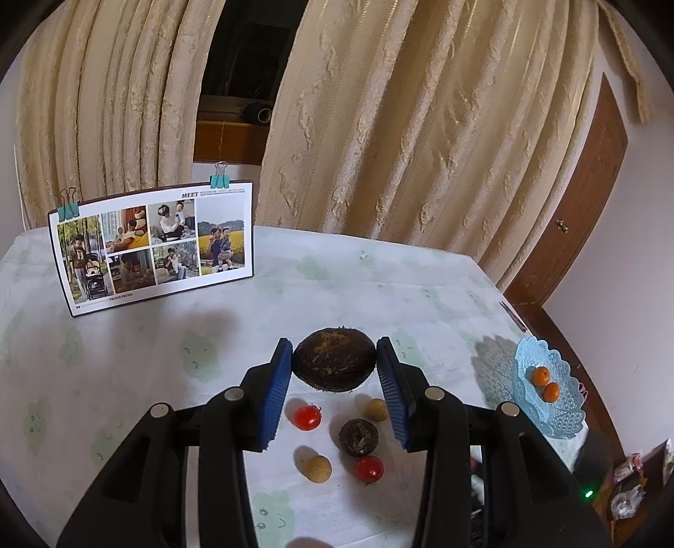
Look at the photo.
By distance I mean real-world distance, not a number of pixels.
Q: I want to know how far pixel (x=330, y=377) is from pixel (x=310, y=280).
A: 30.4 cm
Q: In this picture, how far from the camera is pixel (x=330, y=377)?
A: 11.0 cm
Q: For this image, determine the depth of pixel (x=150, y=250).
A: 26.4 cm
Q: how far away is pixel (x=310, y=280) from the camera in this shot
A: 40.9 cm
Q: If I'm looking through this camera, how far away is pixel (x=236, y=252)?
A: 34.5 cm
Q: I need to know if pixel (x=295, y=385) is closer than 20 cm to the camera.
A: no
